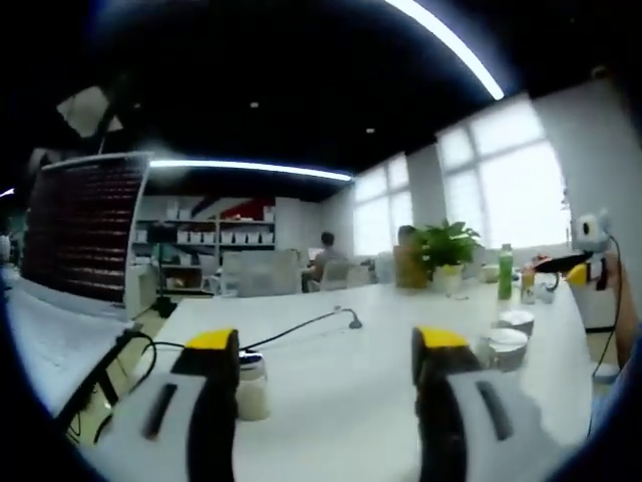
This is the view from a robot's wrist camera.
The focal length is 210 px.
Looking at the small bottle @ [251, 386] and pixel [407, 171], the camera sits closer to the small bottle @ [251, 386].
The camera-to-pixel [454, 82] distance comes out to 5.6 feet.
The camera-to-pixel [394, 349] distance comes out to 1.3 feet.
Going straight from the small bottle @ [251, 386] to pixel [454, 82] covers 10.2 feet.
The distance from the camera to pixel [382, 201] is 12.6 feet.
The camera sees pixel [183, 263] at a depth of 13.3 feet.
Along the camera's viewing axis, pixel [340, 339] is 1.5 feet out.
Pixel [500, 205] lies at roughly 6.1 feet from the camera.
